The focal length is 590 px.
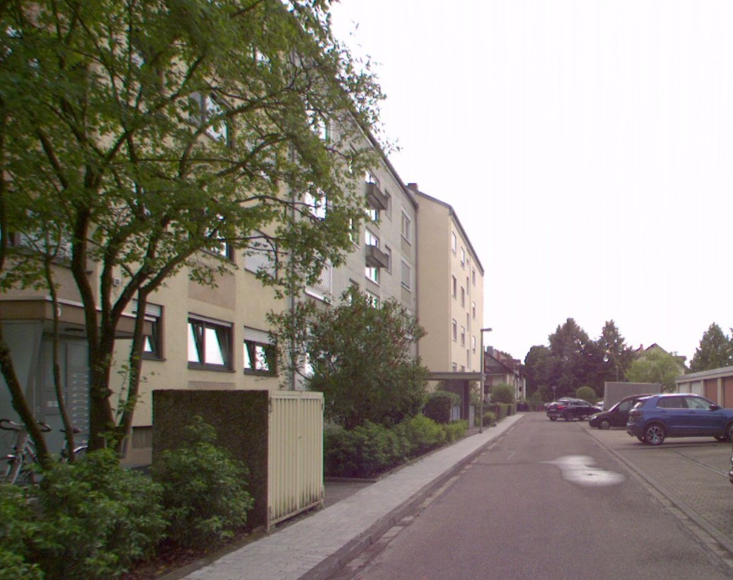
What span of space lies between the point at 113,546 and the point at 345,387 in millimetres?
7663

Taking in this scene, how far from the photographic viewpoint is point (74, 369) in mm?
11636

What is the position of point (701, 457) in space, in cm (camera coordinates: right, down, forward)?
(816, 392, 1261)

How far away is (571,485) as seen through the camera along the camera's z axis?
9187 mm

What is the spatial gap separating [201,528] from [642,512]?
5.05m

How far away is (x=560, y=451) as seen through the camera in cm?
1557

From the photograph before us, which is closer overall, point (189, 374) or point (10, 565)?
point (10, 565)

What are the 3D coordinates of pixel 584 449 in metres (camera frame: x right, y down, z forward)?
(6.21, 4.47, 15.77)

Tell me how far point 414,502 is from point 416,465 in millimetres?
4105

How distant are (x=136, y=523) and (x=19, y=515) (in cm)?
96

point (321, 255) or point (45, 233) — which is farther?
point (321, 255)

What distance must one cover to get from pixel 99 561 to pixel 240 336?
12537 mm

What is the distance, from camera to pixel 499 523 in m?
6.74

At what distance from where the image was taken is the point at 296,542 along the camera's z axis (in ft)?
19.9

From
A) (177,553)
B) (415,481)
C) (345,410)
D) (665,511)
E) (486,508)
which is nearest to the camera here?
(177,553)

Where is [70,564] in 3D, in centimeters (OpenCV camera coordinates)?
(-187, 180, 431)

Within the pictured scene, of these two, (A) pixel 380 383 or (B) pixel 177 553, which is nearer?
(B) pixel 177 553

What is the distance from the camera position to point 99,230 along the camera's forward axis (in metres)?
5.42

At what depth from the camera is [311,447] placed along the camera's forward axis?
7.96 m

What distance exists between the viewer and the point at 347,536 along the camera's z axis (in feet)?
20.8

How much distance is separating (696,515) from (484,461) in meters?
8.01

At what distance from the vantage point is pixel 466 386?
27143 mm

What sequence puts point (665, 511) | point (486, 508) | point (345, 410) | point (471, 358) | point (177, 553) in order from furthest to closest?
point (471, 358), point (345, 410), point (486, 508), point (665, 511), point (177, 553)
